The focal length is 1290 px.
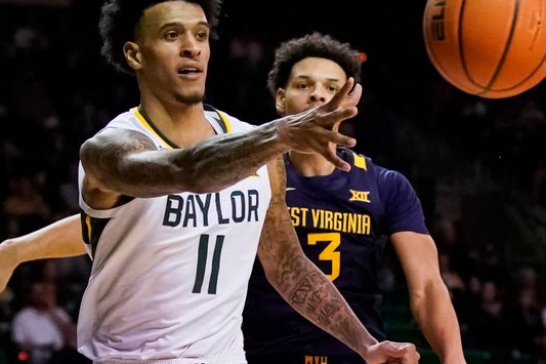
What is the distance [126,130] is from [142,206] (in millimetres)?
231

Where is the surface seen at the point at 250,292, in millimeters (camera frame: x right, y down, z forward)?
(-86, 422, 4921)

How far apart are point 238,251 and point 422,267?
1226 millimetres

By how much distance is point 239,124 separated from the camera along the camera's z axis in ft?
13.9

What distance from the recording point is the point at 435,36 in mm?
6581

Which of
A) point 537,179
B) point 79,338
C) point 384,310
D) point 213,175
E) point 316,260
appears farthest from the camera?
point 537,179

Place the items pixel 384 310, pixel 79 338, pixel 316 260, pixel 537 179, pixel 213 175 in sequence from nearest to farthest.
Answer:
1. pixel 213 175
2. pixel 79 338
3. pixel 316 260
4. pixel 384 310
5. pixel 537 179

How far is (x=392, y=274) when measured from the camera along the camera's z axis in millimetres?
13240

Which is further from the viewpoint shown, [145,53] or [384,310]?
[384,310]

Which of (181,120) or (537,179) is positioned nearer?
(181,120)

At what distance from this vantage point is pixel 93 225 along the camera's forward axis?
3.91 metres

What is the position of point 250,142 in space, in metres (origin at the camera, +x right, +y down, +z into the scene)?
(-0.06, -0.10, 3.32)

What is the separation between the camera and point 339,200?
200 inches

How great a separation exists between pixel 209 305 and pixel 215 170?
0.65 meters

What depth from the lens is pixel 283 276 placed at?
4.35m

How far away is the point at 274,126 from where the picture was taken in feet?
10.7

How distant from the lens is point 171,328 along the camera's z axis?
150 inches

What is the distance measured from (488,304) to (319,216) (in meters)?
8.07

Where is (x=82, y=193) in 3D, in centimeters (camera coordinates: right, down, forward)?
(-58, 3, 393)

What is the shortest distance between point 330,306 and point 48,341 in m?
6.83

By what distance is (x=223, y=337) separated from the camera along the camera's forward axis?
3.90 meters

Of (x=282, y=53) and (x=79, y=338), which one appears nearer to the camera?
(x=79, y=338)

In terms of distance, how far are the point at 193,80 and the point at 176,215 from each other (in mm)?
465
